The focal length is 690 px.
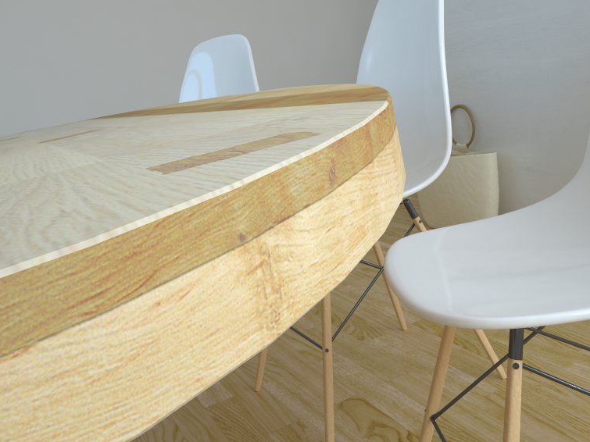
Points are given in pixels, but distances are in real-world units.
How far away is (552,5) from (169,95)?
10.0 feet

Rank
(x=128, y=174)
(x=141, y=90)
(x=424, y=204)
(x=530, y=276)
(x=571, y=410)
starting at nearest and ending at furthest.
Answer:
(x=128, y=174) → (x=530, y=276) → (x=571, y=410) → (x=424, y=204) → (x=141, y=90)

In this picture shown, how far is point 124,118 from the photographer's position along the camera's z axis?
1.40m

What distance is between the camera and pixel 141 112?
5.10ft

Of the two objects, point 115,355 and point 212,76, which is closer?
point 115,355

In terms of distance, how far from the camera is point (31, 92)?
4291 mm

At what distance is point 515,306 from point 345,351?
1145mm

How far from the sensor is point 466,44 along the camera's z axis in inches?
97.3

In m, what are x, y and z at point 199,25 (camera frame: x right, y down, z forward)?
(-0.65, -1.33, 4.65)

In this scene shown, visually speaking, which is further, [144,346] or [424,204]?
[424,204]

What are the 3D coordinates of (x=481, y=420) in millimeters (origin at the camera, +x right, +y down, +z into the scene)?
(375, 399, 1399)

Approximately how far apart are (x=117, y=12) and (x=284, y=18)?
3.81ft

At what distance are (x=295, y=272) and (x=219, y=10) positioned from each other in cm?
466

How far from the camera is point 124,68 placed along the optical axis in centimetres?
449

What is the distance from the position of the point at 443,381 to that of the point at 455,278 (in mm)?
234

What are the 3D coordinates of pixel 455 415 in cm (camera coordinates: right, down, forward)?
(33, 40, 144)

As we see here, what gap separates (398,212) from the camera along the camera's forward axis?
3201 mm

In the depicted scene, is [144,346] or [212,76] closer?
[144,346]

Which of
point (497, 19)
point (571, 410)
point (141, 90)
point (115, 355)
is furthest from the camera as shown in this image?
point (141, 90)

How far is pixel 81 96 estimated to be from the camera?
4409 mm

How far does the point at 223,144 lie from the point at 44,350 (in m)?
0.24

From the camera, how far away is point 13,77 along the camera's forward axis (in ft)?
13.9

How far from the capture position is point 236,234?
0.27m
